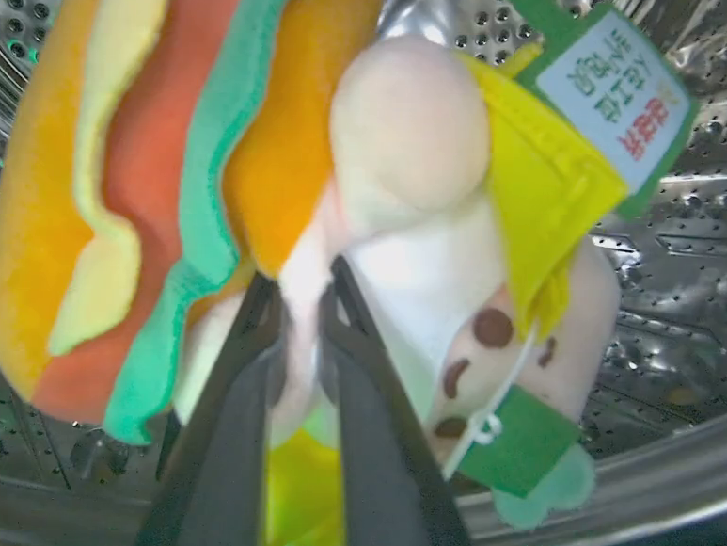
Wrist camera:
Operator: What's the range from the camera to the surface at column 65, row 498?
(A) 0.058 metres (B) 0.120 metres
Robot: B
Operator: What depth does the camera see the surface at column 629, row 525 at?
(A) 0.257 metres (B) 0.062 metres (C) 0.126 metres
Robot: C
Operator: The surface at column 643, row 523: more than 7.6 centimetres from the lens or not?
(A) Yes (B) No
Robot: A
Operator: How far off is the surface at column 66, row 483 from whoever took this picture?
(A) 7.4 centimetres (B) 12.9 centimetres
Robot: B
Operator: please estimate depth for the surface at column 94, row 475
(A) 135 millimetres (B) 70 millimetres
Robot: A
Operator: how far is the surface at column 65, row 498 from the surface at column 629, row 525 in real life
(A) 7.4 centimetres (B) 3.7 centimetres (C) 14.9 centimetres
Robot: C
